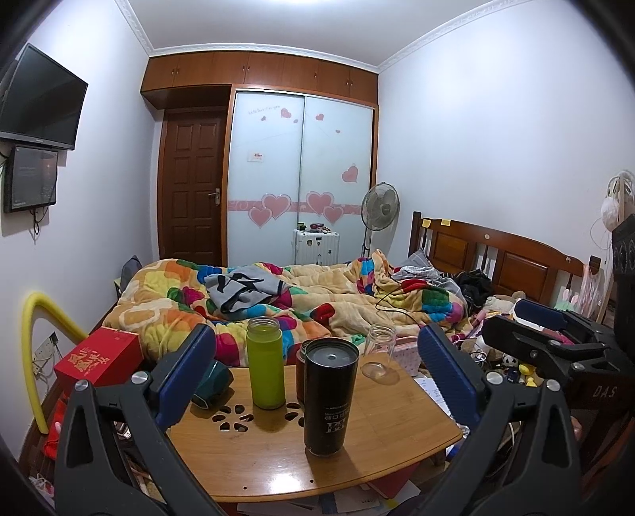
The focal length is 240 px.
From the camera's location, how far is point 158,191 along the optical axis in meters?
2.42

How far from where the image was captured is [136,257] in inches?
66.95

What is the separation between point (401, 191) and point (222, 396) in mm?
2130

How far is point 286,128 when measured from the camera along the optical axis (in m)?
2.17

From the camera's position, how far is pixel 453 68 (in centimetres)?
120.8

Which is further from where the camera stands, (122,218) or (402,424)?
(122,218)

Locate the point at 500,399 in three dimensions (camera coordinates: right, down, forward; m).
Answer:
(0.065, 0.051, 0.057)

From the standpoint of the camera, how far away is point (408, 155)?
76.79 inches

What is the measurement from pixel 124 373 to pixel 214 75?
2525 millimetres

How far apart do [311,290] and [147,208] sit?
2.43m

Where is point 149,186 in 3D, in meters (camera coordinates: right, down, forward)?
(-2.037, -0.848, 2.363)

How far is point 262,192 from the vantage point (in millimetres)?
2279

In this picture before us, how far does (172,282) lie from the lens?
102.6cm

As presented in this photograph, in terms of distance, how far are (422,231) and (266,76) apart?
2097 mm

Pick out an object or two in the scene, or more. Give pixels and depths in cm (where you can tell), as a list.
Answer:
- black cup (331, 397): 25.3 cm
- clear jar (379, 351)
- green bottle (265, 365): 37.3 cm
- tabletop (397, 437): 32.8 cm

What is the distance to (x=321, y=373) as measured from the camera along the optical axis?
0.811ft

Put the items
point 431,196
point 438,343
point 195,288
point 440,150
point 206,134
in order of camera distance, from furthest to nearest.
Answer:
point 206,134 > point 431,196 > point 440,150 > point 195,288 > point 438,343

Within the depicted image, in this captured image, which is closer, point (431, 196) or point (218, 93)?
point (431, 196)
